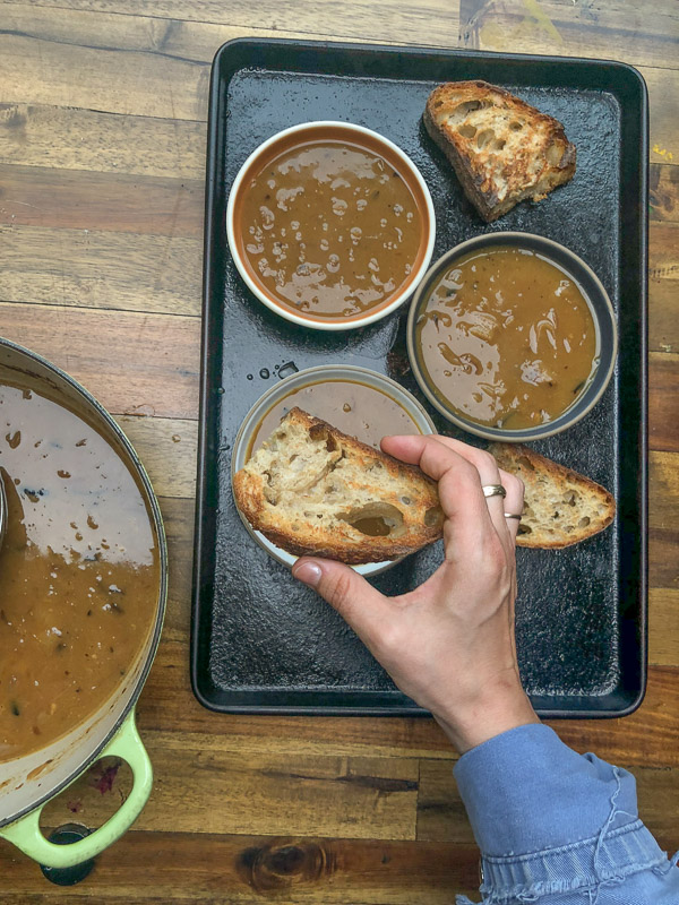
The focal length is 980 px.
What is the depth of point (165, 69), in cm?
66.3
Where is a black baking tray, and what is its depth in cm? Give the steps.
Location: (259, 350)
Edges: (406, 712), (440, 50)
Size in pixels = sqrt((440 - 406)^2 + (712 - 50)^2) = 663 px
Actual size ≈ 44.8 cm
Distance = focal length * actual size / size in pixels = 980 * 44.8 / 663 = 66.2 cm
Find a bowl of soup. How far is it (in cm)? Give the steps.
Location: (513, 336)
Edges: (429, 270), (596, 402)
Size in pixels = sqrt((596 - 429)^2 + (402 - 270)^2) = 213 px
Actual size ≈ 13.9 cm
Distance = focal length * actual size / size in pixels = 980 * 13.9 / 213 = 64.0 cm
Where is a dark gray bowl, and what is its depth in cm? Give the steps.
Location: (596, 311)
Edges: (409, 320), (617, 343)
Size in pixels = sqrt((617 - 409)^2 + (343 - 320)^2) = 209 px
Actual size ≈ 13.6 cm
Distance = focal length * actual size / size in pixels = 980 * 13.6 / 209 = 63.8 cm
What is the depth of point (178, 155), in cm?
66.2
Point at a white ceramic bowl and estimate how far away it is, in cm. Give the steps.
Location: (306, 382)
Edges: (245, 525), (369, 371)
Size in pixels = sqrt((369 - 245)^2 + (525 - 371)^2) = 198 px
Actual size ≈ 12.8 cm
Distance = focal length * actual size / size in pixels = 980 * 12.8 / 198 = 63.4 cm
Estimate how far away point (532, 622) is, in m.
0.662
